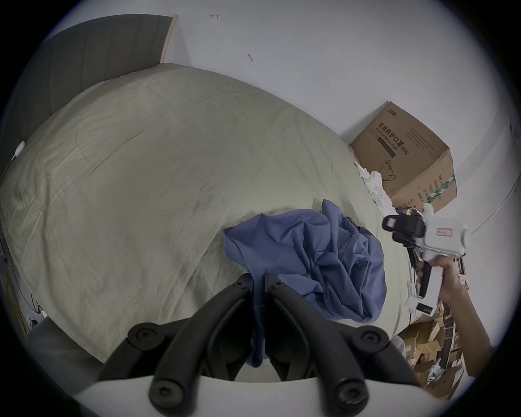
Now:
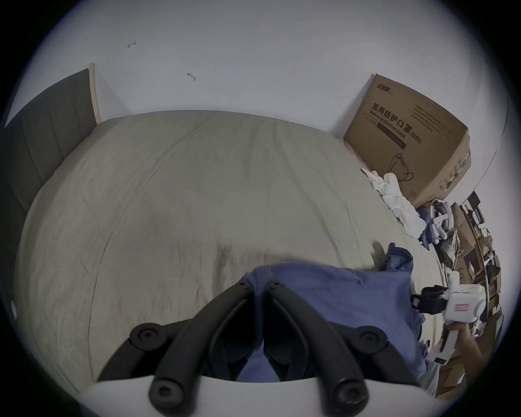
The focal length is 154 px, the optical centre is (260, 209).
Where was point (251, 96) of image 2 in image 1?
[288, 87]
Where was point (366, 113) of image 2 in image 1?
[372, 129]
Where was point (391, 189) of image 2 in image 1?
[374, 180]
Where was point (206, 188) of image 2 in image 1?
[248, 117]
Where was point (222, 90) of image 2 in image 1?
[268, 75]
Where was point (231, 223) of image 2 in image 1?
[260, 134]
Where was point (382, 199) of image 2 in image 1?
[364, 184]
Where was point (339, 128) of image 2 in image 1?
[348, 135]
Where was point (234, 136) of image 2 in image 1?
[269, 105]
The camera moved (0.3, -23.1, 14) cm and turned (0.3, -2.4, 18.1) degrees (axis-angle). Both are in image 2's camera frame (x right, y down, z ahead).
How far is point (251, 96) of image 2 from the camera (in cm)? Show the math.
In image 1: (288, 87)
Lens distortion: too large to triangulate
Depth by eye: about 62.4 cm
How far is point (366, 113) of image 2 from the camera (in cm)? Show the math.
In image 1: (372, 129)
Lens distortion: too large to triangulate
Depth by eye: about 63.4 cm
